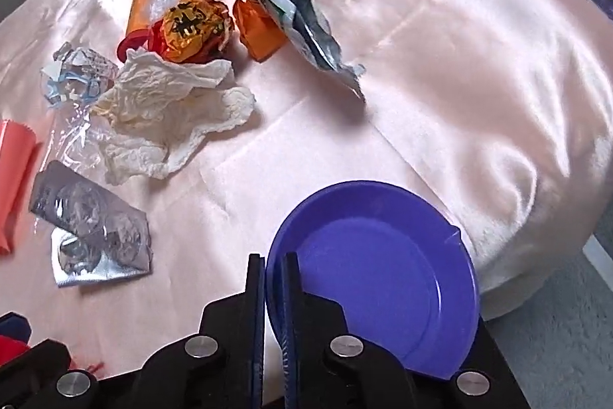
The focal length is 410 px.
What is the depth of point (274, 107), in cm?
20.3
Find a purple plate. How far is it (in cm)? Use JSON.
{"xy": [373, 248], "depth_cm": 12.9}
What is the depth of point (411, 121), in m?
0.172
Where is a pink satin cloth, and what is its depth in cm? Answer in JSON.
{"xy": [505, 107], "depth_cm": 15.8}
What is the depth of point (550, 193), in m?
0.140
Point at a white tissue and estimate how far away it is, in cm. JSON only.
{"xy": [159, 107], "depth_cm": 18.8}
